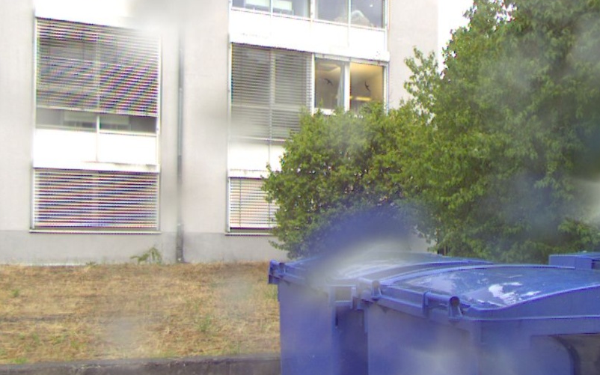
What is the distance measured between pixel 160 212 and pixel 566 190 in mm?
10693

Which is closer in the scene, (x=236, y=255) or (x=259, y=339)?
(x=259, y=339)

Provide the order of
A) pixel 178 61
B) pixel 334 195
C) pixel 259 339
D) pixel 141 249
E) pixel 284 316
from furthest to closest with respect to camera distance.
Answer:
pixel 178 61, pixel 141 249, pixel 334 195, pixel 259 339, pixel 284 316

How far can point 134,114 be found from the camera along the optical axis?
1693 cm

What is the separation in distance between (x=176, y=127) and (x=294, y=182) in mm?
4560

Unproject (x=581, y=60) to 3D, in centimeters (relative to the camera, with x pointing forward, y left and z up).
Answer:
(794, -302, 131)

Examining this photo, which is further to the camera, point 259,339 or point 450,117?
point 450,117

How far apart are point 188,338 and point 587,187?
4718mm

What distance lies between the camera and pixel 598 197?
7.79 m

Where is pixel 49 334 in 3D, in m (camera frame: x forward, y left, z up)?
(5.52, 1.89, -1.06)

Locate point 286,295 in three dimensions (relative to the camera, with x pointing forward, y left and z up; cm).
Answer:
(423, 8, -60)

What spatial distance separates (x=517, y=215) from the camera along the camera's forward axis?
8.23 metres

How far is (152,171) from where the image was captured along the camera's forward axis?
16.9 meters

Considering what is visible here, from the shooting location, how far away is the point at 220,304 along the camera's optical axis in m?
7.71

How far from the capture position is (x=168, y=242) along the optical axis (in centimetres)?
1700

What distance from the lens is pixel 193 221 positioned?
56.6 feet

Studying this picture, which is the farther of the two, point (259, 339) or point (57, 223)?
point (57, 223)

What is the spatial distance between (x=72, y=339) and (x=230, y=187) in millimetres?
12431

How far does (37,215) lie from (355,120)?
729 cm

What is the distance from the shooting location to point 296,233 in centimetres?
1376

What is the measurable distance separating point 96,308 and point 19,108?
9.77 m

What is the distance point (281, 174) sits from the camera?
1377 cm

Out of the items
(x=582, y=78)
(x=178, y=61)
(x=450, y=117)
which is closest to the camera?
(x=582, y=78)
